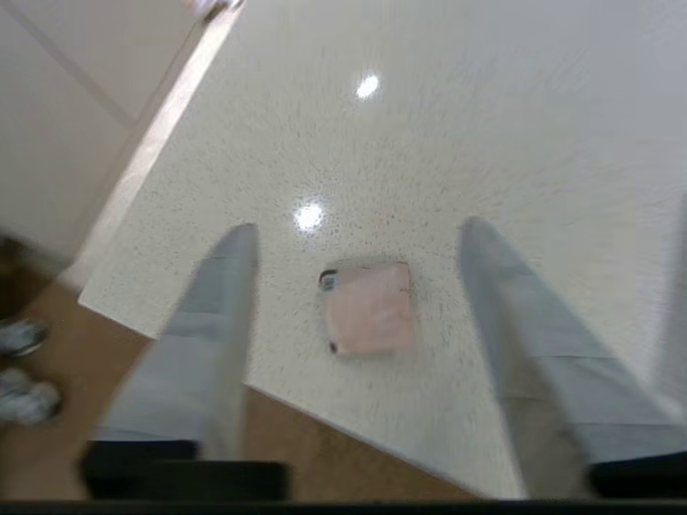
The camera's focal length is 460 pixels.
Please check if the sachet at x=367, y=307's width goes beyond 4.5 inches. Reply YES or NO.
NO.
